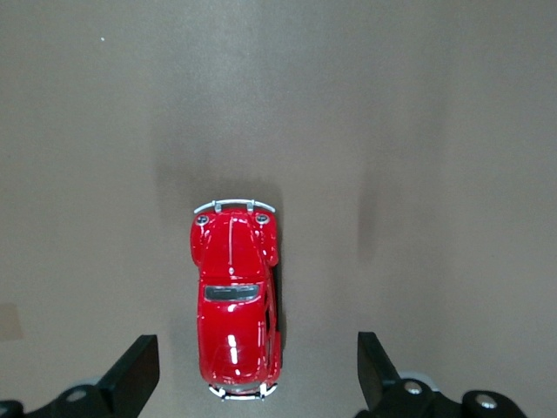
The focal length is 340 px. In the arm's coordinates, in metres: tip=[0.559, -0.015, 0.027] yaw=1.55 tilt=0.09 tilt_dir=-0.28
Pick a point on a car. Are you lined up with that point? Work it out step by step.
Car: at (232, 237)
Spot straight below the gripper: (260, 337)
Error right in the picture ≈ -0.013 m
Error up in the picture ≈ 0.049 m
Picture right, in the arm's axes = (cos(yaw), sin(yaw)) = (cos(1.55), sin(1.55)) = (0.021, 1.000)
Picture up, in the arm's axes = (-sin(yaw), cos(yaw)) = (-1.000, 0.021)
Move = error right × picture right + error up × picture up = -0.013 × (0.021, 1.000) + 0.049 × (-1.000, 0.021) = (-0.049, -0.012) m
Target = tip + move = (0.559, -0.015) + (-0.049, -0.012) = (0.510, -0.027) m
Distance to move = √((-0.049)² + (-0.012)²) = 0.050 m
Lined up (within 0.02 m)? 0.050 ≥ 0.02, so no
